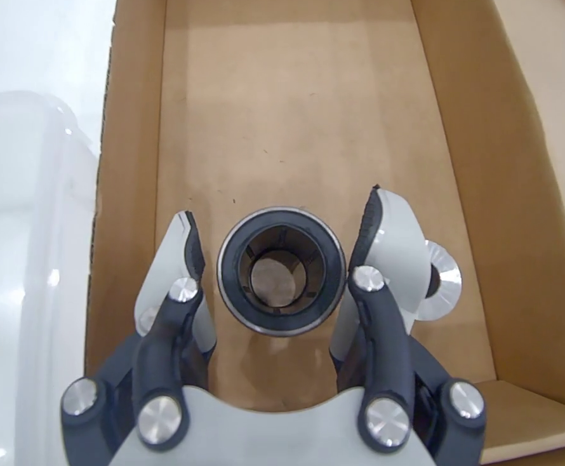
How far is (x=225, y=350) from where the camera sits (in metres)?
0.181

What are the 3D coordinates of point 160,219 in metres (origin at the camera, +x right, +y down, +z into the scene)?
(-0.078, -0.008, 0.193)

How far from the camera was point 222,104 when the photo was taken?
8.33 inches

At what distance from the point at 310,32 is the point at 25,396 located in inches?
10.39

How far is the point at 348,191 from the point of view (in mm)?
201

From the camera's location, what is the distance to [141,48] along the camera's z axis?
180 mm

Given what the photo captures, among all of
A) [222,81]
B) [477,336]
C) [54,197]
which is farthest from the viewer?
[222,81]

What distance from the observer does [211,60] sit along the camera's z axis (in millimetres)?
218

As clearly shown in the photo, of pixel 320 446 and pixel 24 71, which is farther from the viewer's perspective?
pixel 24 71

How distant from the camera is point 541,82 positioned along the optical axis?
0.500ft

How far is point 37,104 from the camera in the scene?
4.16 inches

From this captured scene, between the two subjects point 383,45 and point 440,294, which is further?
point 383,45

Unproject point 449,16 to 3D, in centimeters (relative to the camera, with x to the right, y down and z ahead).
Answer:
(11.5, -14.9, 19.1)

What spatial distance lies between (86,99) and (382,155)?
0.718ft

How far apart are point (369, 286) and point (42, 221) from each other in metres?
0.106

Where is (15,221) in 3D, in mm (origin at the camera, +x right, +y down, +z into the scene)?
(-176, -7, 195)

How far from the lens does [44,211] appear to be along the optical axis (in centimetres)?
10.0

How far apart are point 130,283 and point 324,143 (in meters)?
0.146

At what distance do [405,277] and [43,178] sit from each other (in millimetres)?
126

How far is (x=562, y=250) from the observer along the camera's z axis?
0.135 metres

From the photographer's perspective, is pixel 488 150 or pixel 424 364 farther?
pixel 488 150

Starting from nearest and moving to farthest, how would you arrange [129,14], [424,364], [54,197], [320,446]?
[320,446] → [424,364] → [54,197] → [129,14]

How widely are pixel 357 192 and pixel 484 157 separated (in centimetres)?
7.9
